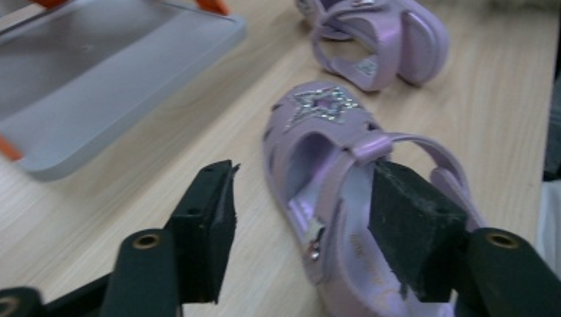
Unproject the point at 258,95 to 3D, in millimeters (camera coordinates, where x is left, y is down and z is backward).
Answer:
(18, -52, -260)

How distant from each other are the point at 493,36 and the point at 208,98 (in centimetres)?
27.2

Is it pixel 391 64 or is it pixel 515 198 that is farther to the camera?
pixel 391 64

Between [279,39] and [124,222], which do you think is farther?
[279,39]

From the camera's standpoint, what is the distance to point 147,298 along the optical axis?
0.173ft

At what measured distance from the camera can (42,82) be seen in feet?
0.91

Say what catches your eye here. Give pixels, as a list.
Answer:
- sandal (348, 183)

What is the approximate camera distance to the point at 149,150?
0.23 m

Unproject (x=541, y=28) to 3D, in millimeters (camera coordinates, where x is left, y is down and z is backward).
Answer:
(-250, -125, -301)

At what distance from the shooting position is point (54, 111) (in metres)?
0.25

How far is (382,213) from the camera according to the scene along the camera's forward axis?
9.3 centimetres

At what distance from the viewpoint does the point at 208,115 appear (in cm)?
24.7

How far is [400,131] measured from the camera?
0.23m

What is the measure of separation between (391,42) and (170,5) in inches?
10.58

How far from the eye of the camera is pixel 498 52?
280mm

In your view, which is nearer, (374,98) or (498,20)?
(374,98)

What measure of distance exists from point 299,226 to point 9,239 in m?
0.17

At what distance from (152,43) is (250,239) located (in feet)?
0.77
